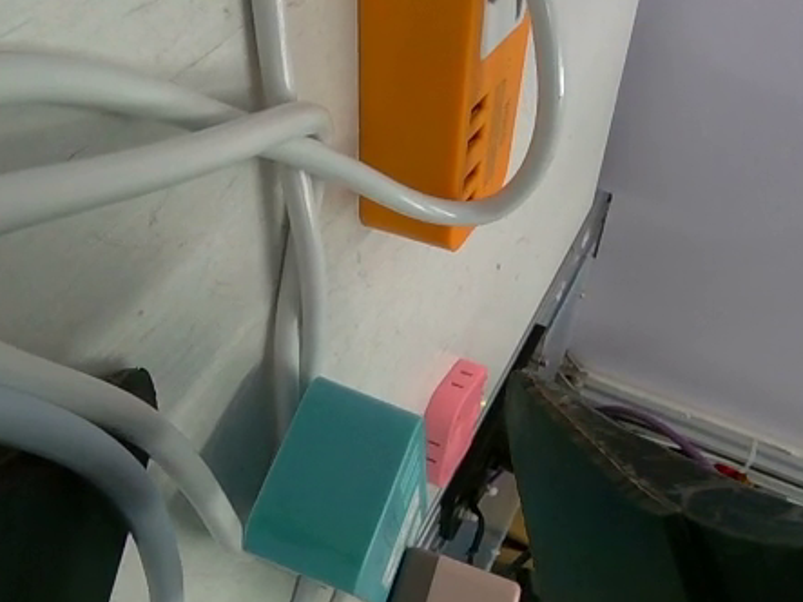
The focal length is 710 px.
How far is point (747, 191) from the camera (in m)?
0.66
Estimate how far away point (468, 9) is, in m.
0.17
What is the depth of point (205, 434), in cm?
18.3
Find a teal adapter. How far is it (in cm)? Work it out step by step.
Position in the image: (341, 503)
Edges: (312, 577), (385, 403)
Span in the image = √((385 - 312)² + (577 - 403)²) = 189 px
Real span ≈ 4.7 cm
Depth = focal length · real span / span in the image = 710 · 4.7 / 189 = 17.7 cm
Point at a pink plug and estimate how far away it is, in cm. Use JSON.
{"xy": [455, 407], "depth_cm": 37.5}
